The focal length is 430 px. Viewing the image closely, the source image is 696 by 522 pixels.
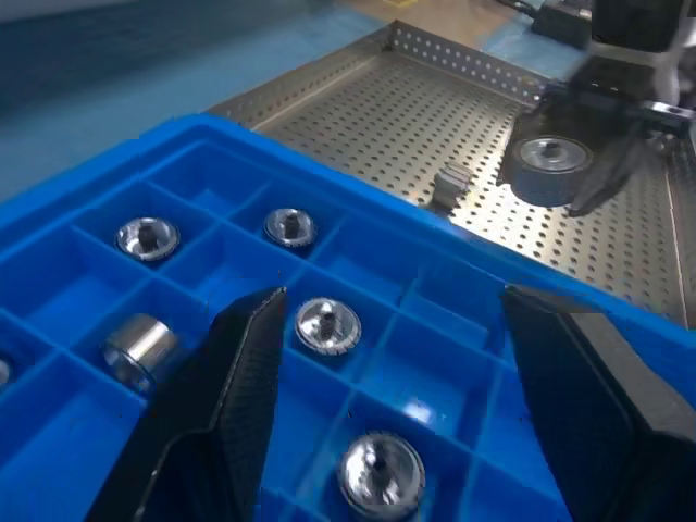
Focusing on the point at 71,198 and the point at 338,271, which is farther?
the point at 338,271

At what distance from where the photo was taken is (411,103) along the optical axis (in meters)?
0.500

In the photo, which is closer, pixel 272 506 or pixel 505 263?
pixel 272 506

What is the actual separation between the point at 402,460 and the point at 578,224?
0.309 meters

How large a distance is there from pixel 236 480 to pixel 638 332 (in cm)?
22.6

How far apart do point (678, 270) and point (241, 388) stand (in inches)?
16.54

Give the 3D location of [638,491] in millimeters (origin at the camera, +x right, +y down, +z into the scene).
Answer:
(42, 32, 60)

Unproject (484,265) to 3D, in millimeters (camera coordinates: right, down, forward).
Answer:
(77, 1, 240)

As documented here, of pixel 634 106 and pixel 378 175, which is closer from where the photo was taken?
pixel 634 106

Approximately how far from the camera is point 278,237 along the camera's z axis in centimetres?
25.5

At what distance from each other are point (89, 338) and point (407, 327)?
14.6 centimetres

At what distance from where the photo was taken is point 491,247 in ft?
0.787

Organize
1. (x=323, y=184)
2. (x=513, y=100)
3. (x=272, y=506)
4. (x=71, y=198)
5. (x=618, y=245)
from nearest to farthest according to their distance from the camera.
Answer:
(x=272, y=506), (x=71, y=198), (x=323, y=184), (x=618, y=245), (x=513, y=100)

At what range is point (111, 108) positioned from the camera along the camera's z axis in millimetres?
379

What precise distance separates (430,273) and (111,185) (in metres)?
0.184

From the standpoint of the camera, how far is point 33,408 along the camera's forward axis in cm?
16.8

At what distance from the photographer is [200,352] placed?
72 mm

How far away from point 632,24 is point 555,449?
23.9 cm

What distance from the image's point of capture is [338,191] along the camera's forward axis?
0.836 feet

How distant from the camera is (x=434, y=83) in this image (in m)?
0.556

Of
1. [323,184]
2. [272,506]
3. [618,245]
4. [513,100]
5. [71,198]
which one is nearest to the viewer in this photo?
[272,506]

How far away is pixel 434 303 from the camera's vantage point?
26.1 cm

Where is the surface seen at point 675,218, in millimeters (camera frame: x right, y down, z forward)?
(330, -47, 424)
